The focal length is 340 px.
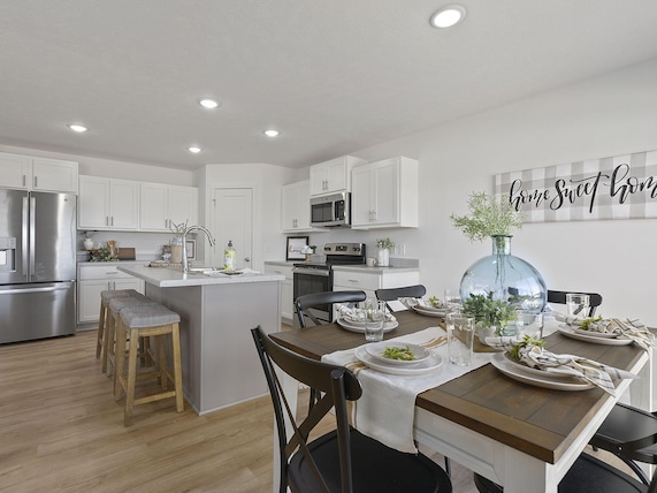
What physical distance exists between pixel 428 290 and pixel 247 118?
2619 mm

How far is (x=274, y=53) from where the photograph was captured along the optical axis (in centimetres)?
228

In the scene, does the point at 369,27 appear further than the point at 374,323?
Yes

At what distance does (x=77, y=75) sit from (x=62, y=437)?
8.22 ft

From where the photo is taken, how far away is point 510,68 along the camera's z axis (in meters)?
2.50

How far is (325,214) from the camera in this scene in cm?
457

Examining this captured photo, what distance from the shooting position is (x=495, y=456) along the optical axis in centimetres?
75

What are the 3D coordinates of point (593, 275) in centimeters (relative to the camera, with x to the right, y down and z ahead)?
(202, 22, 269)

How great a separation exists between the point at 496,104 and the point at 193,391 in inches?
136

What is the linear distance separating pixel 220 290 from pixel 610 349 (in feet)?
6.90

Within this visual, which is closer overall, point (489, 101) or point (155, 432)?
point (155, 432)

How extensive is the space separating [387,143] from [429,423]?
3.79m

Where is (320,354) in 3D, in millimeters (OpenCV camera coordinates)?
(-29, 368, 1178)

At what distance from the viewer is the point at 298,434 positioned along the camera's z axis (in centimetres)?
97

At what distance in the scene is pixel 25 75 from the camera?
2538 mm

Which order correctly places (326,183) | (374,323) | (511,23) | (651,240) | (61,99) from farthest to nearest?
(326,183), (61,99), (651,240), (511,23), (374,323)

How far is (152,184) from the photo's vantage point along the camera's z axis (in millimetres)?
5154

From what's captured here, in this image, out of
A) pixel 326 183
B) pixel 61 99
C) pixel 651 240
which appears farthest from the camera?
pixel 326 183

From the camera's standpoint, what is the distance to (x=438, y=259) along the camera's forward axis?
3.68 m

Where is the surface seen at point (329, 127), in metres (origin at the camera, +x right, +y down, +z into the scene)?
(0.01, -1.29, 3.72)

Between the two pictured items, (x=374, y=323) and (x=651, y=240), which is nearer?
(x=374, y=323)

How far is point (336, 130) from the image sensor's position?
12.5ft

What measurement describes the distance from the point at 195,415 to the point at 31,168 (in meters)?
3.86
